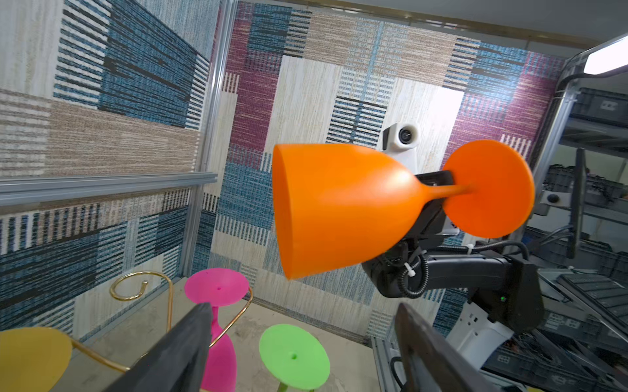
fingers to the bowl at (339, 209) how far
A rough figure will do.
5 centimetres.

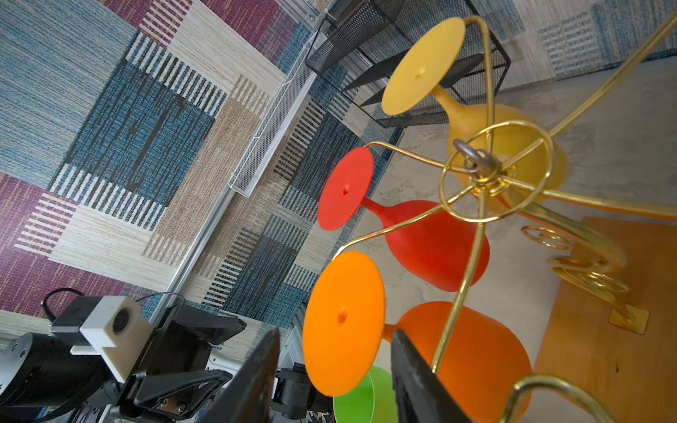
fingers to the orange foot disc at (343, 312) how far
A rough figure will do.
5 centimetres.

